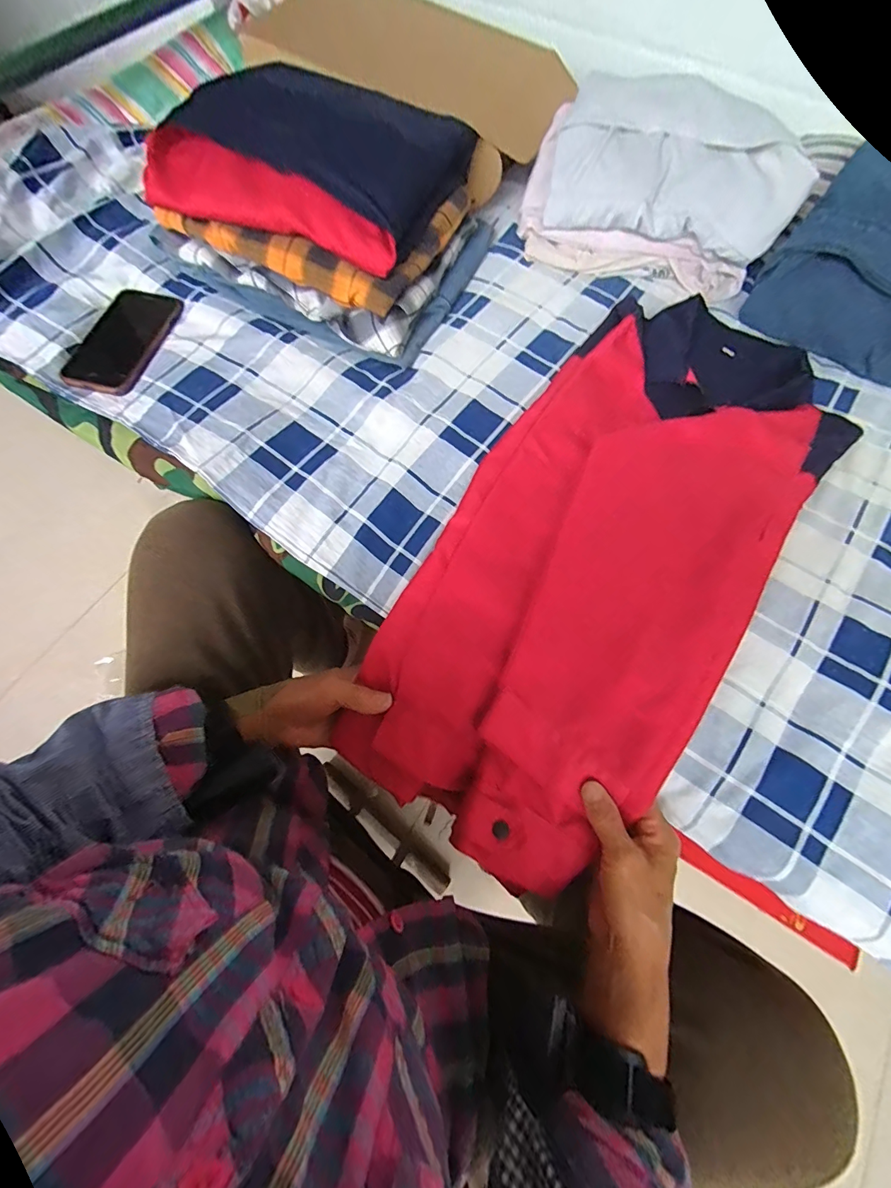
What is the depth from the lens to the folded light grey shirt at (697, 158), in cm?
52.7
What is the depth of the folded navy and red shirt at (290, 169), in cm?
49.6
